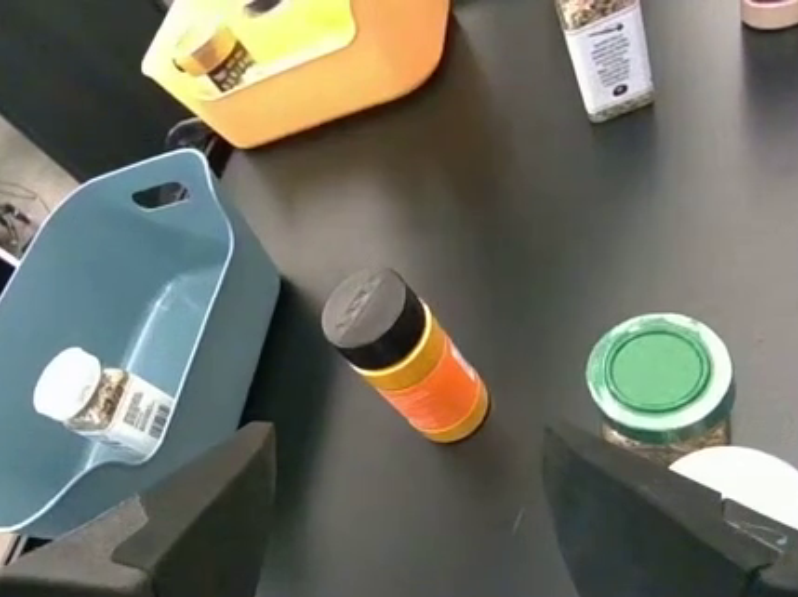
If the black lid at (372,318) is struck on the side facing toward the green-lidded spice jar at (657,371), which way does it get knocked from the camera's view, left or right? Format: JSON
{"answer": "left"}
After the black lid and the green-lidded spice jar trade places, the green-lidded spice jar ends up on which side of where it started in the image, right or left? Format: JSON
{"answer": "left"}
